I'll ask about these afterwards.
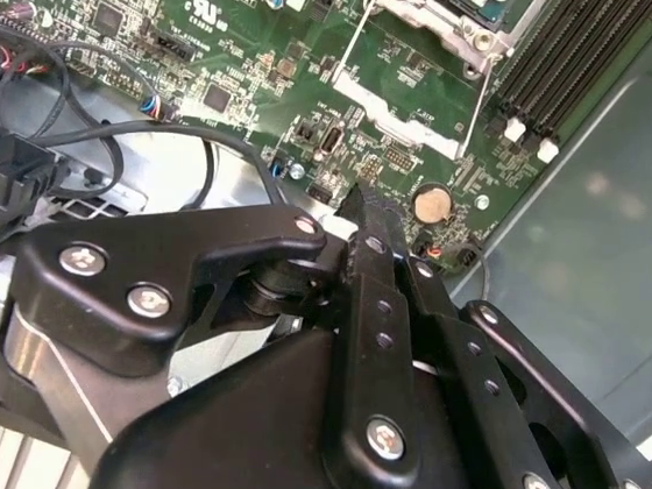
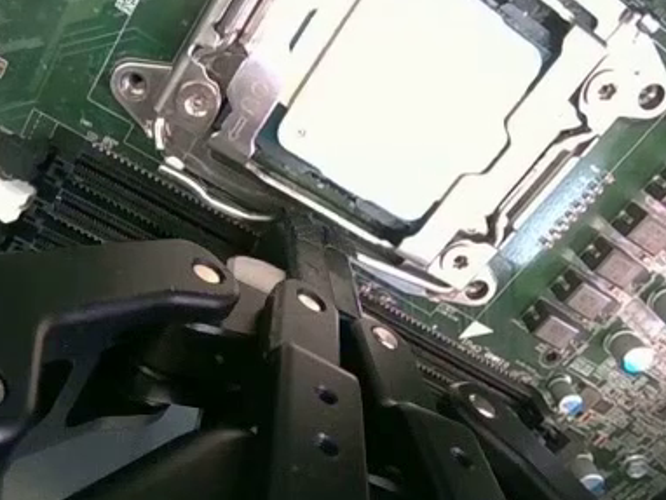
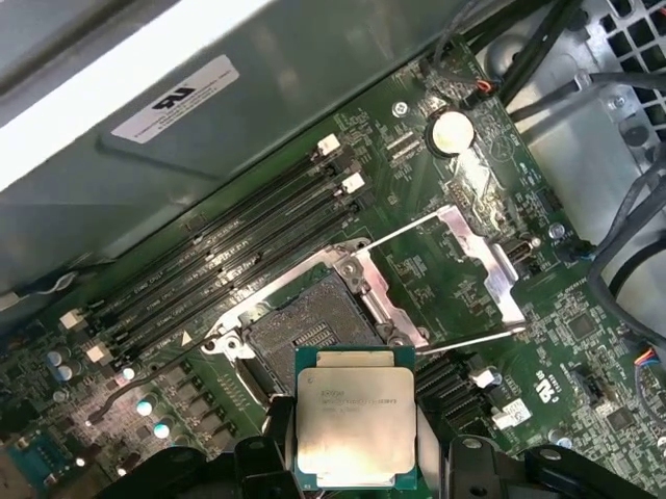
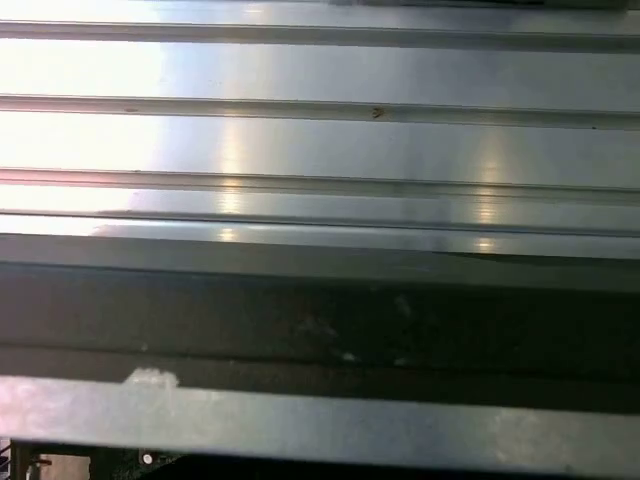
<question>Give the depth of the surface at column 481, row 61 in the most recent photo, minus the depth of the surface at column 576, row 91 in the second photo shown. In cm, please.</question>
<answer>5.5cm</answer>
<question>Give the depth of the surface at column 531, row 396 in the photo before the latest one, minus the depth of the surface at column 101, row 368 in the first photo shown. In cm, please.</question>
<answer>15.4cm</answer>
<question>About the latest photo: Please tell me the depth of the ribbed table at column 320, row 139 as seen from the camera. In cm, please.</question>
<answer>21.2cm</answer>
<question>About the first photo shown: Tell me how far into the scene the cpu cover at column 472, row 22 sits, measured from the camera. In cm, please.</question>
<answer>20.4cm</answer>
